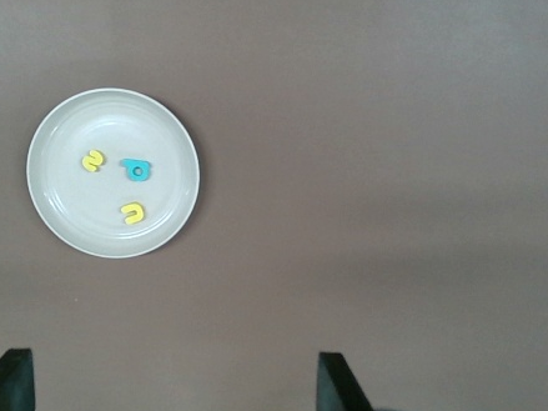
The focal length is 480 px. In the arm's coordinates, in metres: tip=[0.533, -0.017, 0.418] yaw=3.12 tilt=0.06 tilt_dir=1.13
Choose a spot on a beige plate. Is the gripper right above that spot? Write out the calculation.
Beige plate: at (59, 196)
Spot straight below the gripper: (208, 175)
Error right in the image ~ -0.178 m
Error up in the image ~ -0.022 m
Image right, in the arm's axes = (cos(yaw), sin(yaw)) = (cos(3.12), sin(3.12)) = (-1.000, 0.022)
Image up, in the arm's axes = (-sin(yaw), cos(yaw)) = (-0.022, -1.000)
Move = error right * image right + error up * image up = -0.178 * (-1.000, 0.022) + (-0.022) * (-0.022, -1.000) = (0.178, 0.018) m
Target = tip + move = (0.533, -0.017) + (0.178, 0.018) = (0.711, 0.001) m
Distance to move = sqrt(0.178**2 + 0.018**2) = 0.179 m
Lined up (within 0.02 m)? 0.179 >= 0.02, so no
